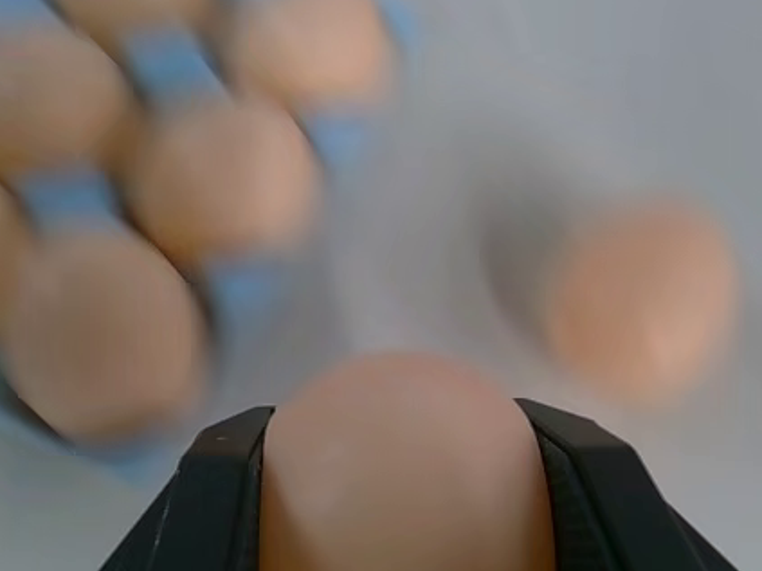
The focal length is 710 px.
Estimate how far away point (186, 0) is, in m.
0.186
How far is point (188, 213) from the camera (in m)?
0.166
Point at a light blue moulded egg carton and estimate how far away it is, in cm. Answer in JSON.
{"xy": [170, 67], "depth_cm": 18.3}
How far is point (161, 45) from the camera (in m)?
0.185
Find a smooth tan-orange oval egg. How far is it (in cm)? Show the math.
Position in the image: (101, 343)
Edge pixels: (32, 408), (172, 268)
Span in pixels = √((172 − 32)² + (408 − 268)²) = 198 px
Real span ≈ 4.3 cm
Depth = focal length × real span / span in pixels = 710 × 4.3 / 198 = 15.4 cm
